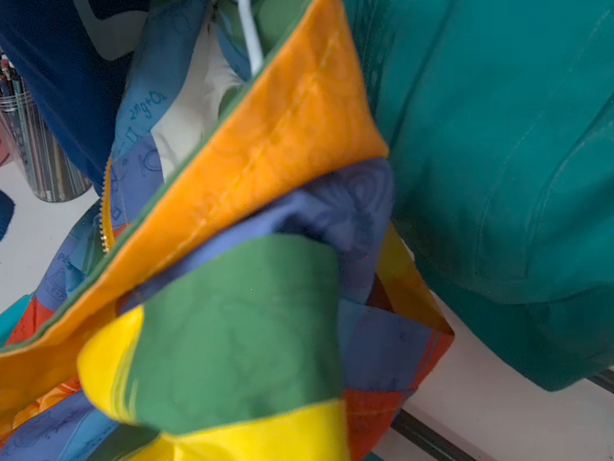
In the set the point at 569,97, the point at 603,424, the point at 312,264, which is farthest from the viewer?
the point at 603,424

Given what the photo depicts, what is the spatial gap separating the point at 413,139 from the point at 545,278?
3.25 inches

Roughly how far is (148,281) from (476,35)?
0.154 meters

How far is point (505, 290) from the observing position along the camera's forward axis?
192 millimetres

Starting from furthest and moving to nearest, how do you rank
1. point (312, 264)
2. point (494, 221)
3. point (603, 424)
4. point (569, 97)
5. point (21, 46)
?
point (603, 424) > point (21, 46) > point (494, 221) > point (569, 97) > point (312, 264)

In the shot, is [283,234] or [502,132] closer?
[283,234]

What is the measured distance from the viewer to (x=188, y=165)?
7.4 cm

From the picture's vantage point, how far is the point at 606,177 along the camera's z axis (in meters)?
0.137

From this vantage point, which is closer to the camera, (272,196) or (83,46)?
(272,196)

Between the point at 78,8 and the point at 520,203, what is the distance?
10.51 inches

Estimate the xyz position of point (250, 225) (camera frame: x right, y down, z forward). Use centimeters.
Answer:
(-1.2, -0.1, 7.9)

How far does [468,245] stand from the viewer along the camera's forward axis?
0.615 ft

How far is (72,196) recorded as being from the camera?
529 mm

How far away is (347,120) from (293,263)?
1.33 inches

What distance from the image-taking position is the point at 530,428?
1.280 feet

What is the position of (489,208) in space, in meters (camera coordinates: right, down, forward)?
(0.077, -0.008, 0.170)

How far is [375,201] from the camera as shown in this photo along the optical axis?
96mm

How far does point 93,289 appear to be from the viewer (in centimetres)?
8.1

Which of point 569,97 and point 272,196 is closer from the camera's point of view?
point 272,196

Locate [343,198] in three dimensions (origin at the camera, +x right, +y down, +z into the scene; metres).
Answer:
(0.008, -0.007, 0.090)

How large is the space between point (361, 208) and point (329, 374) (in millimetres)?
38

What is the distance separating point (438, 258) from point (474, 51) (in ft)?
0.308

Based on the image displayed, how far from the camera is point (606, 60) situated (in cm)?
13.2
